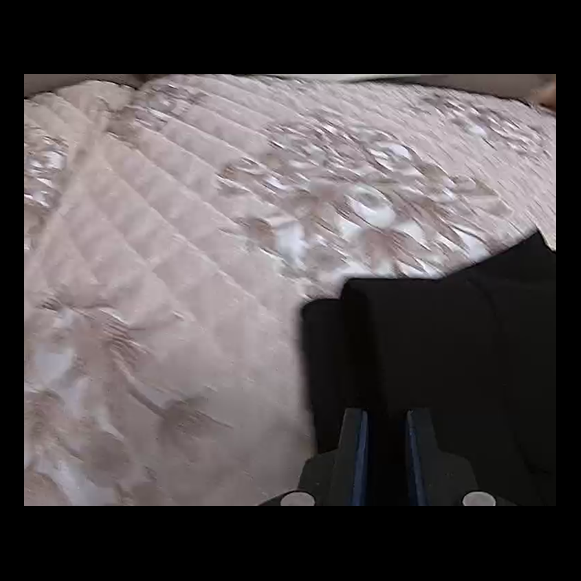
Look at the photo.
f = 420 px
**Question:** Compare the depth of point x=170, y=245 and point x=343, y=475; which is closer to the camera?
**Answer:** Point x=343, y=475.

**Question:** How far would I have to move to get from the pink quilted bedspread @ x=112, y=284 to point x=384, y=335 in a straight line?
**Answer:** Around 152 mm.

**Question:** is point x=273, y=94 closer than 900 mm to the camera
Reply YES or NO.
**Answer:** YES.

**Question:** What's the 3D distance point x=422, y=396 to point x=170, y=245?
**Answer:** Around 167 mm.

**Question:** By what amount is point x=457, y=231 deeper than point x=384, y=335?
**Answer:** Around 91 mm.

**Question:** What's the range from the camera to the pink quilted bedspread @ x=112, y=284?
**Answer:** Around 224 mm.

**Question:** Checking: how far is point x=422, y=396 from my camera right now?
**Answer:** Around 144 mm.

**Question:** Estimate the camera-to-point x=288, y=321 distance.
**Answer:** Around 202 mm.

